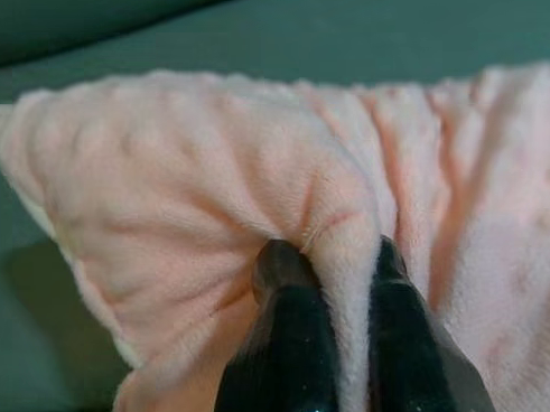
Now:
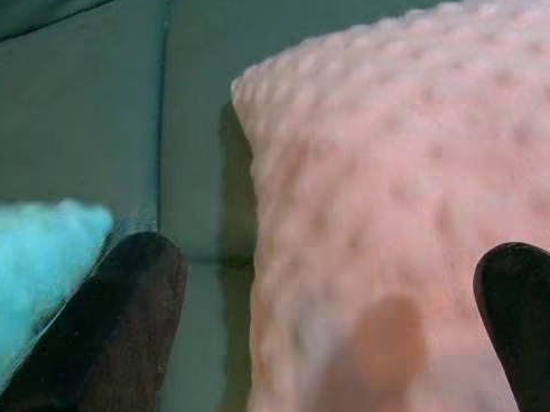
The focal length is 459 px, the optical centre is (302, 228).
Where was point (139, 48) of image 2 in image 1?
out of view
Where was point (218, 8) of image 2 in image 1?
hidden
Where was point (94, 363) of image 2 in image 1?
on the gripper
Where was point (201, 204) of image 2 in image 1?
[2, 365]
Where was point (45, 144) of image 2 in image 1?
out of view
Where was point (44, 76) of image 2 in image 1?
out of view
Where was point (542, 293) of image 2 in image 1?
on the gripper
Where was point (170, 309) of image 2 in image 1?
on the gripper
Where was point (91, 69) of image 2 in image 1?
out of view
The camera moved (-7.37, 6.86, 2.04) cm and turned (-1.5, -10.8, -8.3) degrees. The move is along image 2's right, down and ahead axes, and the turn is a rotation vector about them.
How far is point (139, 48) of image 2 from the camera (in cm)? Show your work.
In image 1: out of view, so can't triangulate
Estimated depth ≈ 38.4 cm
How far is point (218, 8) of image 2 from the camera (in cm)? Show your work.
In image 1: hidden, so can't triangulate
Estimated depth ≈ 39.3 cm
